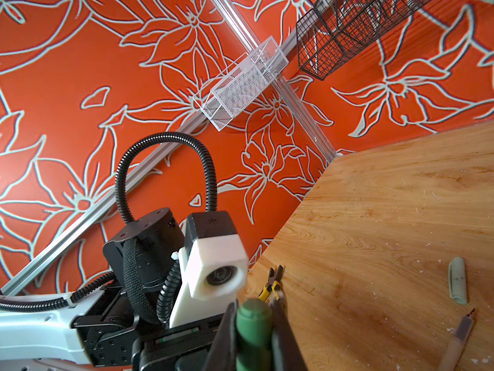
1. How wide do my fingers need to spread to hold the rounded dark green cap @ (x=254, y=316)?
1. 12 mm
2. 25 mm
1. 12 mm
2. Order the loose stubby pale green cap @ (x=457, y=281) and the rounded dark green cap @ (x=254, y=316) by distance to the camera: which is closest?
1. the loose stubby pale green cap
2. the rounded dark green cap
2. the rounded dark green cap
